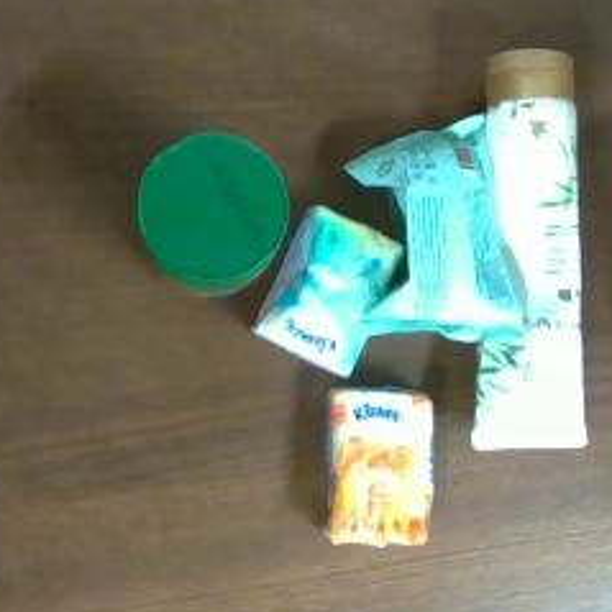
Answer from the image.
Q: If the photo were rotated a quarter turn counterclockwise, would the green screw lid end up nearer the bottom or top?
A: bottom
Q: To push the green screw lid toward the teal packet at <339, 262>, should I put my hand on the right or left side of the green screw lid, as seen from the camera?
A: left
